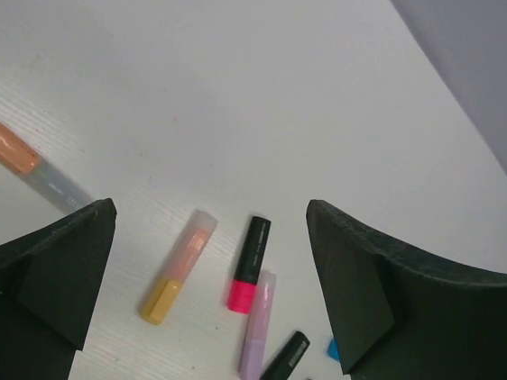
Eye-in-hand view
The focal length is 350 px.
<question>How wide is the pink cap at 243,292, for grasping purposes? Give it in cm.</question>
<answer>About 2.7 cm</answer>
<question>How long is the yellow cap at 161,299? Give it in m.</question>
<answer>About 0.044 m</answer>
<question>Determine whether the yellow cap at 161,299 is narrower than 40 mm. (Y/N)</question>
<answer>Y</answer>
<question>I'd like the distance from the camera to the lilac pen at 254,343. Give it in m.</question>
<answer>About 0.384 m</answer>
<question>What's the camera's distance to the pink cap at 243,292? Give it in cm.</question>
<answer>About 37.7 cm</answer>
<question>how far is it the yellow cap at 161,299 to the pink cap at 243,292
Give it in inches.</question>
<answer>About 3.6 in</answer>
